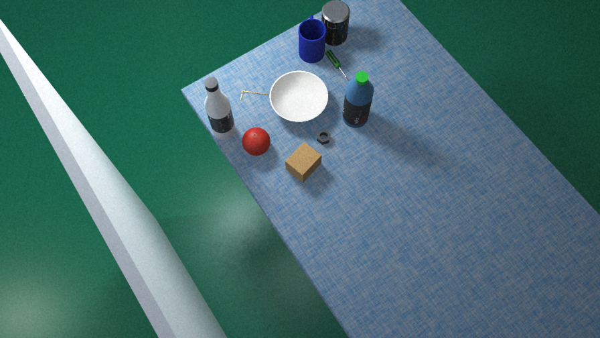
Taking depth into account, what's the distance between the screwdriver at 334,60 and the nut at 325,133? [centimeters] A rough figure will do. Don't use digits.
twenty-two centimetres
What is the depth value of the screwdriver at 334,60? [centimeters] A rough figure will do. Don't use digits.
one hundred fifty-three centimetres
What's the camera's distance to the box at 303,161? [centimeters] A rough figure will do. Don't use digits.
one hundred thirty-seven centimetres
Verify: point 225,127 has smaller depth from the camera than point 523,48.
yep
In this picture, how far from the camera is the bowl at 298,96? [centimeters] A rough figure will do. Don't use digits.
one hundred fifty centimetres
